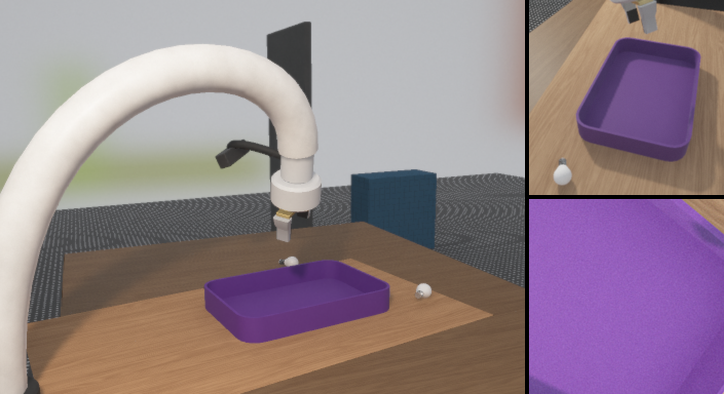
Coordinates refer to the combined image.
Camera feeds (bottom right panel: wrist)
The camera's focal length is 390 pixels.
**I want to know how far the spot at (695,251) is from the camera. Tell me briefly.**
The spot at (695,251) sits about 11.8 inches away.

**Measure how far the tray at (530,293) and the spot at (668,221) are from each other. Tell me briefly.**
Around 4.4 inches, point to point.

**Depth of the spot at (661,323) from the viewer? Tell me briefly.**
Maybe 12.0 inches.

**what depth is the tray at (530,293) at
Tell me briefly.**
I'd say 10.2 inches.

**Straight-line distance, the spot at (695,251) to the spot at (545,350)? Tell me briefly.**
~5.3 inches

**The spot at (545,350) — depth? Tell me briefly.**
About 10.8 inches from the camera.

